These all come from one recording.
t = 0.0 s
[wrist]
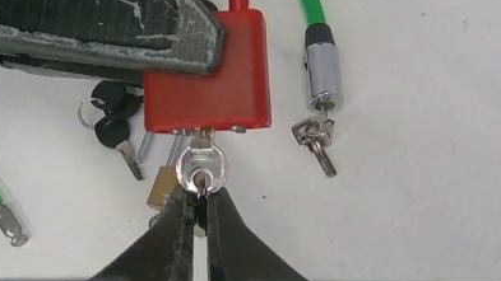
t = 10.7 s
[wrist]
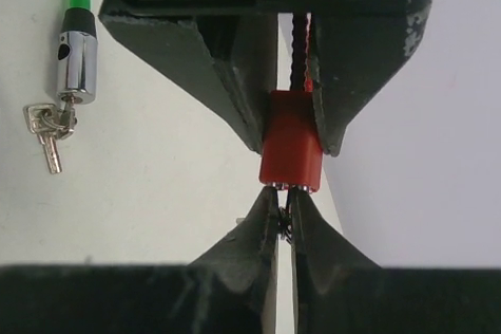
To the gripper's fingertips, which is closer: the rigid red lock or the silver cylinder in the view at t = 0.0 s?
the rigid red lock

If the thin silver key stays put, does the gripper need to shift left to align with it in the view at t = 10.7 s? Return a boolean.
true

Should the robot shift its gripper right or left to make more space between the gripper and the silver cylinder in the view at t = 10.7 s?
right

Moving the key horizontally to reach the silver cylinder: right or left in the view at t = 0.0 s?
right

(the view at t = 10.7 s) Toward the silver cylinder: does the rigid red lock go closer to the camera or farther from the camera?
farther

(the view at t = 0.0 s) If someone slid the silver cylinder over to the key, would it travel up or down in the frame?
down

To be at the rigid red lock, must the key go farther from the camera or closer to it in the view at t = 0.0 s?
closer

